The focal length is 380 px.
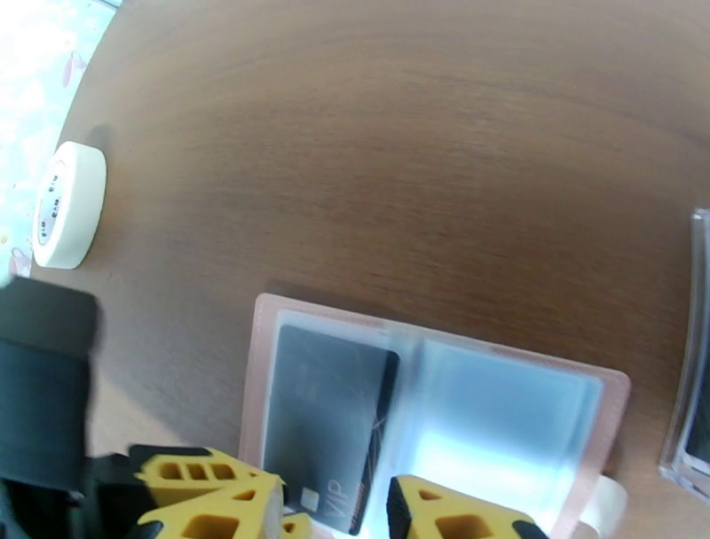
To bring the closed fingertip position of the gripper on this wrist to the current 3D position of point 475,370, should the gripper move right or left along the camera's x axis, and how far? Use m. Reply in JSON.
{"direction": "right", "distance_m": 0.043}

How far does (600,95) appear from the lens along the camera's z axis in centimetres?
10.9

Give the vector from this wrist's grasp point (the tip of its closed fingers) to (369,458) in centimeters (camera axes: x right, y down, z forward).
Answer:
(0.6, 1.8, 5.2)

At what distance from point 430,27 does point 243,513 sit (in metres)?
0.198

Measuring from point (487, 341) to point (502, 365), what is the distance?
0.011m

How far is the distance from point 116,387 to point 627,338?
1.006 feet

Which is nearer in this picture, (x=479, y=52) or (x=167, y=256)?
(x=479, y=52)

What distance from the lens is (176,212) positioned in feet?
0.665

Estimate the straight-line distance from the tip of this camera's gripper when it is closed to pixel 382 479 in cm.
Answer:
5.8

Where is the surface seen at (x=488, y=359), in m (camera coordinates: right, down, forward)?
(0.050, 0.024, 0.127)

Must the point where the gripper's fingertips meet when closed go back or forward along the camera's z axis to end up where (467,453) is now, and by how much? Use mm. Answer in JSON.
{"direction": "forward", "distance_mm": 38}

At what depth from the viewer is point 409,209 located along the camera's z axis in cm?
14.4

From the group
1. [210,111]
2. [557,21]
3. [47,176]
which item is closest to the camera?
[557,21]

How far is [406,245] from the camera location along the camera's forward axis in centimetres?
14.4

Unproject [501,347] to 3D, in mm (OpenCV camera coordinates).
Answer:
(55, 20, 128)

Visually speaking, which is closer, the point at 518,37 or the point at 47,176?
the point at 518,37

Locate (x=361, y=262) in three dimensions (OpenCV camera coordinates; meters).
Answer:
(0.005, -0.012, 0.152)

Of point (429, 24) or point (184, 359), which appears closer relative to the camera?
point (429, 24)

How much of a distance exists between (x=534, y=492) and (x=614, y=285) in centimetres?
8.4

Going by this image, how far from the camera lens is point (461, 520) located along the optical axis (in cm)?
6.9

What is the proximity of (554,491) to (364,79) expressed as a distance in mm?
196

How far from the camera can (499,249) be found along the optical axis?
0.424 ft

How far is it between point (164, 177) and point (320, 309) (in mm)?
144

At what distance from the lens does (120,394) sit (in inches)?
8.99

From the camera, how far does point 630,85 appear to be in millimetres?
101

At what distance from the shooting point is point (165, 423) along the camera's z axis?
0.205 metres

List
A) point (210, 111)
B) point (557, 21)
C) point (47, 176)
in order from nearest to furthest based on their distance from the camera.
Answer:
1. point (557, 21)
2. point (210, 111)
3. point (47, 176)
